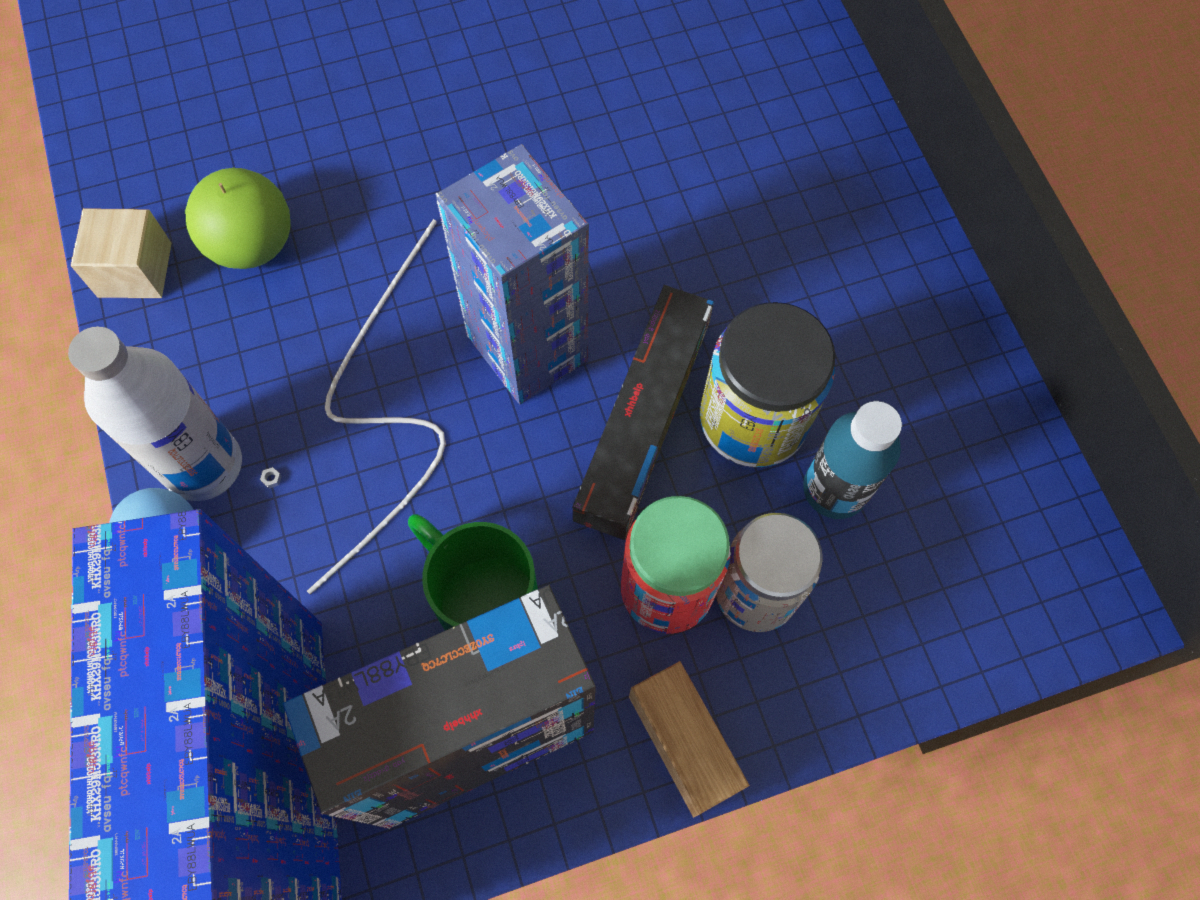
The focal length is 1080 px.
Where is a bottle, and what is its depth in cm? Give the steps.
Pixel: (155, 415)
Opposite edges: (120, 445), (184, 377)
Apparent size = sqrt((184 - 120)**2 + (445 - 377)**2) = 93 px
Physical size ~ 6.1 cm
Depth = focal length * physical size / apparent size = 1080 * 6.1 / 93 = 70.8 cm
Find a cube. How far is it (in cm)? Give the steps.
Pixel: (121, 253)
Opposite edges: (74, 253), (169, 253)
Apparent size = 169 - 74 = 95 px
Physical size ~ 7.1 cm
Depth = focal length * physical size / apparent size = 1080 * 7.1 / 95 = 80.7 cm
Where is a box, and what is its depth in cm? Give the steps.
Pixel: (445, 714)
Opposite edges: (308, 777), (581, 656)
Apparent size = sqrt((581 - 308)**2 + (777 - 656)**2) = 299 px
Physical size ~ 15.1 cm
Depth = focal length * physical size / apparent size = 1080 * 15.1 / 299 = 54.5 cm
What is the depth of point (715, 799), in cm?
70.1
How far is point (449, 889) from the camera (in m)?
0.722
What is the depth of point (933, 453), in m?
0.839
